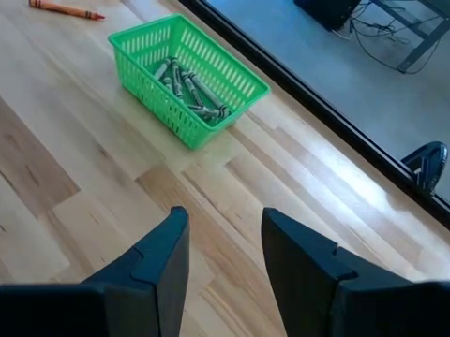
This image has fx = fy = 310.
Q: Would pushing the orange-red crayon at (x=74, y=13) to the left, as seen from the camera, move it toward the grey crayon at (x=163, y=66)?
A: no
Q: Excluding the object nearer the right edge of the view, which one remains, the grey crayon at (x=163, y=66) or the orange-red crayon at (x=74, y=13)?
A: the orange-red crayon
